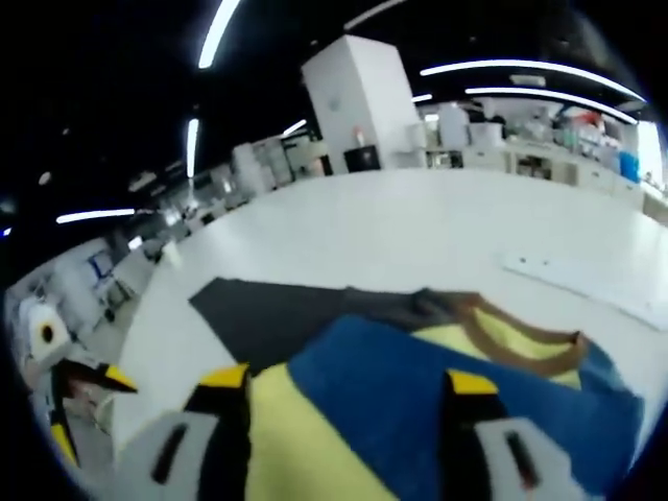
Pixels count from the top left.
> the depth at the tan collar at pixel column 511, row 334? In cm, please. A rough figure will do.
approx. 14 cm
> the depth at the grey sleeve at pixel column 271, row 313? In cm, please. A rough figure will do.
approx. 26 cm
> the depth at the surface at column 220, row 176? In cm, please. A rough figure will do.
approx. 451 cm
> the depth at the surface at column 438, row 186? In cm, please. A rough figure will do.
approx. 58 cm
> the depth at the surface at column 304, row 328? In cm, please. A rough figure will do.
approx. 23 cm
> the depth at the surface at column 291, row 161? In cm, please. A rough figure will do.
approx. 515 cm
